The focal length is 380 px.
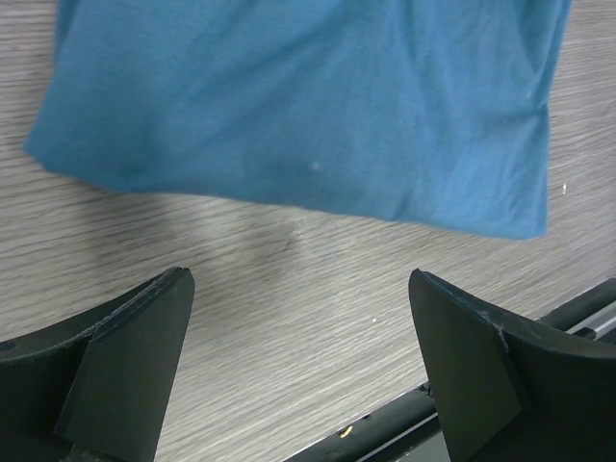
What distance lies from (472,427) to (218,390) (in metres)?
0.123

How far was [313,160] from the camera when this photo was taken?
6.18 inches

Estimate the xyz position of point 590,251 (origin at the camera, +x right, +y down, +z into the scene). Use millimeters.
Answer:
(240, 16, 319)

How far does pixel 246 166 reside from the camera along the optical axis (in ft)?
0.481

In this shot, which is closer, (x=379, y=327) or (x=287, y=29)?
(x=287, y=29)

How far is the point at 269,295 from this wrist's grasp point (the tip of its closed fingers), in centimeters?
4.3

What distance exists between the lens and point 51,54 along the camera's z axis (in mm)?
136

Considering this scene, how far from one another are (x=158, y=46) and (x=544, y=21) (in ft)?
0.719

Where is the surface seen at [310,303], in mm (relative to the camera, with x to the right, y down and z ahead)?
(1, 37, 198)

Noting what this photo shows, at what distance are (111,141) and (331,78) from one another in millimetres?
89

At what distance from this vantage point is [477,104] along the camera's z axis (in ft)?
0.682

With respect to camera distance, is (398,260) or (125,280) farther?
(398,260)

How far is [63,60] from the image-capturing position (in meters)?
0.118

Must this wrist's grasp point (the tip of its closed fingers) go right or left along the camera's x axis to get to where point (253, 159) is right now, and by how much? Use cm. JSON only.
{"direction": "left", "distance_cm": 1.8}

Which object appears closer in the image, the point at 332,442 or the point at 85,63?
the point at 85,63

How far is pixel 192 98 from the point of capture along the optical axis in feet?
0.444

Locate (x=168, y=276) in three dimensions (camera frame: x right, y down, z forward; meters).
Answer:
(-0.049, 0.015, 0.133)

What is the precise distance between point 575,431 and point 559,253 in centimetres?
28.3

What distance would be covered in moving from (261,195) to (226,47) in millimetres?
57

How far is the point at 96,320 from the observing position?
92 mm

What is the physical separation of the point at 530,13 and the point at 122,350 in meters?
0.269

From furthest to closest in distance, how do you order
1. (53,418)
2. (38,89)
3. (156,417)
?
1. (38,89)
2. (156,417)
3. (53,418)

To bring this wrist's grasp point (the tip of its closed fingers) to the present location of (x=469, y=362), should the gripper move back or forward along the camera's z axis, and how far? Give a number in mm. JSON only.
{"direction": "back", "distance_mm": 52}

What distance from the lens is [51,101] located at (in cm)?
12.0

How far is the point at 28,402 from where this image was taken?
62 millimetres

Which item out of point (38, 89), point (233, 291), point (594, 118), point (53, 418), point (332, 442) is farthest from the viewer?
point (594, 118)

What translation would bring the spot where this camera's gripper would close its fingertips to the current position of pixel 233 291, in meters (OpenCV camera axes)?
(-0.032, 0.009, 0.029)
